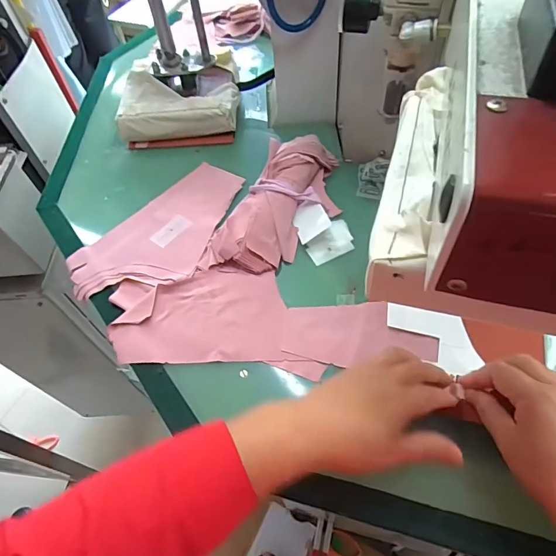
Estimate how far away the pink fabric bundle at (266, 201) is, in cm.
46.6
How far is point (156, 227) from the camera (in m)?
0.478
